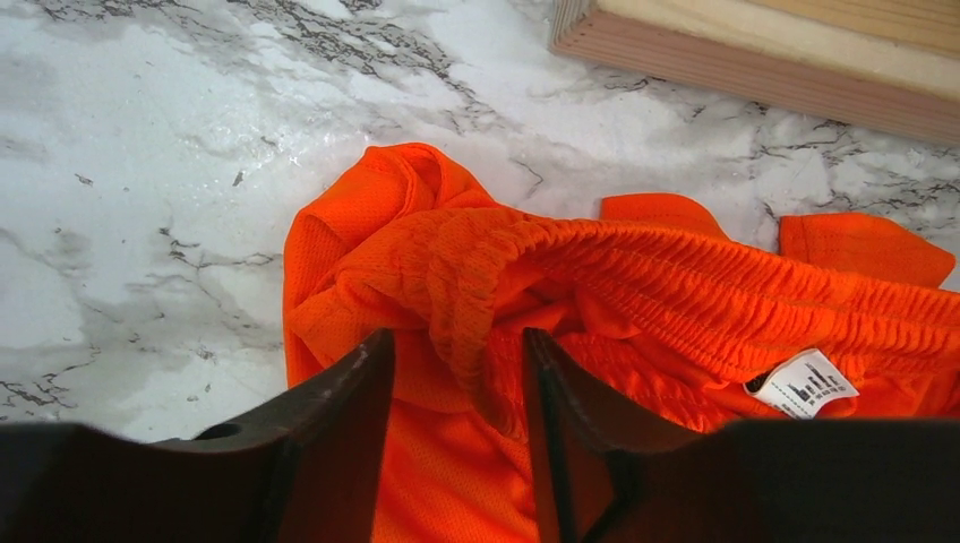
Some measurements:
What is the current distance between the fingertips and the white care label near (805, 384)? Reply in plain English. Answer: The distance separating the white care label near (805, 384) from the fingertips is 14.3 cm.
